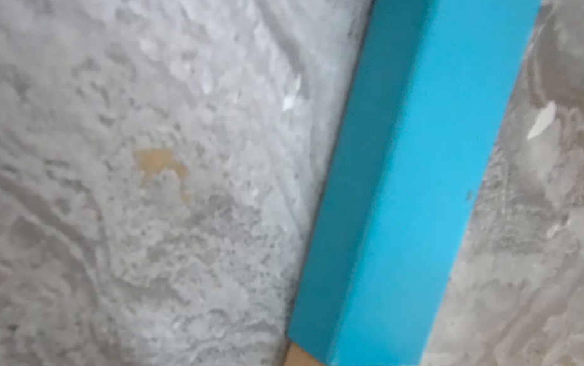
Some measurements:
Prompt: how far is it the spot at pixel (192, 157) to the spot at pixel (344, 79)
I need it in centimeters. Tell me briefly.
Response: Between the spot at pixel (192, 157) and the spot at pixel (344, 79), the distance is 3 cm.

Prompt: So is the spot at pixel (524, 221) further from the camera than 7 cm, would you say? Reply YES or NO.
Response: YES

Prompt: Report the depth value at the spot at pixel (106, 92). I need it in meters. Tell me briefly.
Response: Looking through the camera, the spot at pixel (106, 92) is about 0.06 m away.

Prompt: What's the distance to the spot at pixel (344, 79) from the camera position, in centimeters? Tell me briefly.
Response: The depth of the spot at pixel (344, 79) is 9 cm.

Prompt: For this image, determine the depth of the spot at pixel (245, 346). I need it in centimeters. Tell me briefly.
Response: In camera coordinates, the spot at pixel (245, 346) has a depth of 8 cm.

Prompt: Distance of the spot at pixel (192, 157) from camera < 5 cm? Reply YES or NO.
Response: NO

